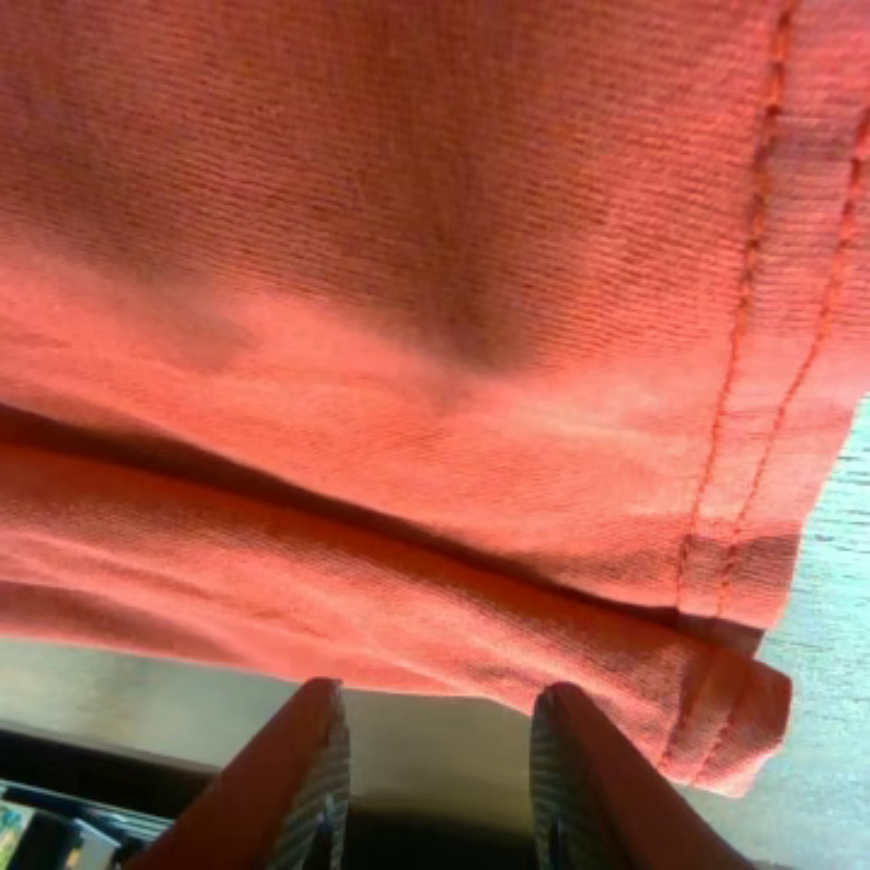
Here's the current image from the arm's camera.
Question: Project the fingertip-to-red fabric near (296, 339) vector onto the approach axis: how long is it? Give it in cm. Format: JSON
Answer: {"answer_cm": 2.7}

Question: vertical distance from gripper axis to the red fabric (gripper frame)? Give it in cm. Format: JSON Positive means up.
Answer: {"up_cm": 3.9}

Question: Is the red fabric right of the gripper or left of it? Format: JSON
Answer: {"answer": "left"}

